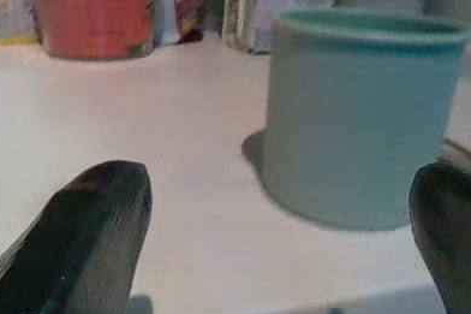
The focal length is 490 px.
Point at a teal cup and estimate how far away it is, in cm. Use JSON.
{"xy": [361, 116], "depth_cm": 18.4}
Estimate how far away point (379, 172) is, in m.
0.193
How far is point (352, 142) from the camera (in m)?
0.189
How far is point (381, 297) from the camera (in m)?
0.168
